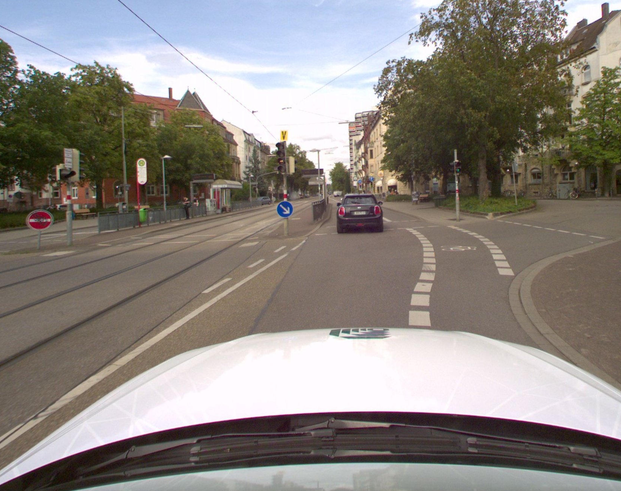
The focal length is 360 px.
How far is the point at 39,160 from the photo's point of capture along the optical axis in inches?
1256

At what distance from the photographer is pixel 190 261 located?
9.54 m

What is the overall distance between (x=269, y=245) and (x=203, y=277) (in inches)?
151

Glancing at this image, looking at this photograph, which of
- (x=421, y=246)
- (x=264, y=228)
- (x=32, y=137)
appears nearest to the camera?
(x=421, y=246)

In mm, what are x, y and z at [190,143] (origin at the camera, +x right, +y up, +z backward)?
(-14973, 12968, -47243)

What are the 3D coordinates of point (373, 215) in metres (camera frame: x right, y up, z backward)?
(2.21, 1.03, -12.40)

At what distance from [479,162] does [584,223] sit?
8.64 metres

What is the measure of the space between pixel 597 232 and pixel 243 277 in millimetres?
10327

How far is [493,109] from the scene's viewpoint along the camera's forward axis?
17226 millimetres

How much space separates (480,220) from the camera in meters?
15.4

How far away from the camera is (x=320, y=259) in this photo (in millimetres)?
8324

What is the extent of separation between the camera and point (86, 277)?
8255mm

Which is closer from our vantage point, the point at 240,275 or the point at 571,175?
the point at 240,275

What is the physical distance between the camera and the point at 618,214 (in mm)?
14730

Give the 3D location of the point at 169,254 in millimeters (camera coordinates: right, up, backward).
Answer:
(-3873, -195, -10962)

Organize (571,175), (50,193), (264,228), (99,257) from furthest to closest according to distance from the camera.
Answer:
(50,193)
(571,175)
(264,228)
(99,257)

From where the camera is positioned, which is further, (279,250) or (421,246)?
(279,250)

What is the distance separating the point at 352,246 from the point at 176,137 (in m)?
45.6

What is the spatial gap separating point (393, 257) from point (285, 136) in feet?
23.0

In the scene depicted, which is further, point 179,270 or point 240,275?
point 179,270

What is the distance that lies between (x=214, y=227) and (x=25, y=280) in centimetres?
1152

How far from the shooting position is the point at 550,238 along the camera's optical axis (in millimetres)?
9676

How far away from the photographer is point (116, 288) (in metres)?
7.11
